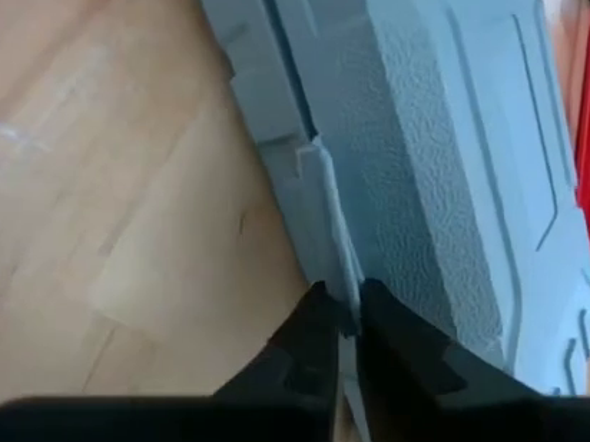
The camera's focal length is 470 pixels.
**Question:** How far from the camera would you say the surface at column 119, row 379 is?
**Answer:** 96mm

**Question:** Is the surface at column 514, row 388 nearer the camera than the surface at column 149, row 26, or is it the reverse?
**Answer:** the surface at column 514, row 388

**Question:** What's the distance from my viewpoint to the surface at column 408, row 5?
**Answer:** 98mm

**Question:** If I drew a straight line from the surface at column 119, row 379 to the surface at column 408, row 5, how long would it be?
**Answer:** 99mm

**Question:** depth from camera for the surface at column 98, row 110
**Answer:** 97mm

**Question:** Does the surface at column 451, row 106 fall at a range of less than 200mm from the camera? True or false?
**Answer:** true

**Question:** What's the depth of the surface at column 433, row 308 in this frame?
**Answer:** 108mm

